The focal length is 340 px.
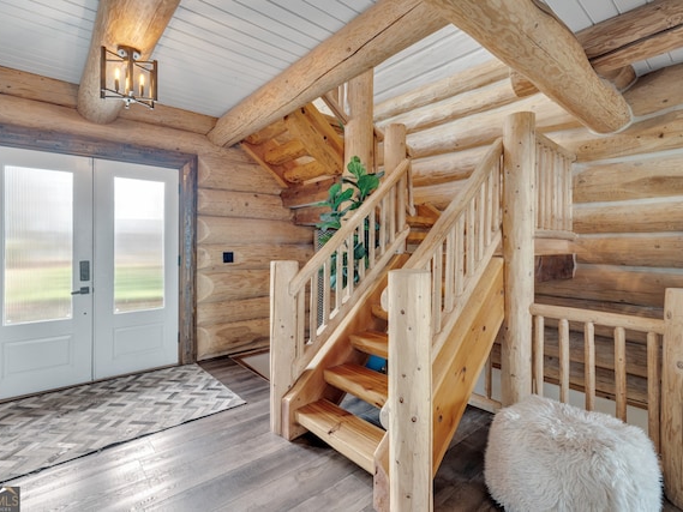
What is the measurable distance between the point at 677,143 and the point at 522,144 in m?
1.21

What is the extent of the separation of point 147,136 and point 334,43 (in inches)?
92.1

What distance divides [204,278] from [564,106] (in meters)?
3.68

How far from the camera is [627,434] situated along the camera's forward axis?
5.77ft

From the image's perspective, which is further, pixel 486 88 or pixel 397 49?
pixel 486 88

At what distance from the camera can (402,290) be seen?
1556 millimetres

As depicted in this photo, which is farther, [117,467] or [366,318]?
[366,318]

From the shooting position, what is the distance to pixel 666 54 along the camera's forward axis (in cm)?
241

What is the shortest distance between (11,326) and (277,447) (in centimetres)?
257

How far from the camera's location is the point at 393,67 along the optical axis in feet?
11.8

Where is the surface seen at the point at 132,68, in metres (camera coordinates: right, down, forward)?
(-1.31, -1.17, 2.07)

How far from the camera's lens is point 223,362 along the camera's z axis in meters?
3.86

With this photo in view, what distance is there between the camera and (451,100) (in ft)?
12.2

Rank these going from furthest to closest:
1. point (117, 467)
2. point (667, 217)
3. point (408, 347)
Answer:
1. point (667, 217)
2. point (117, 467)
3. point (408, 347)

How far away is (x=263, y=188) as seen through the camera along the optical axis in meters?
4.38

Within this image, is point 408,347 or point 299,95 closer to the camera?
point 408,347

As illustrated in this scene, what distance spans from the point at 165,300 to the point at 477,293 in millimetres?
3160

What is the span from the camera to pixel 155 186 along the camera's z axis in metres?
3.56

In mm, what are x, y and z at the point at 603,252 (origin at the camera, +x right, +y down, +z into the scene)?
(2125, -29, 2862)

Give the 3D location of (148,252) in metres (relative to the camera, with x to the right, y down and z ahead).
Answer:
(-2.05, -0.04, 3.52)

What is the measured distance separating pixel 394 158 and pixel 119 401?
3221 mm

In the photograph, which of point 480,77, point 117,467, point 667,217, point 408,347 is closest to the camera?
point 408,347

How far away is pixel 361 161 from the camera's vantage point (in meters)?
3.23
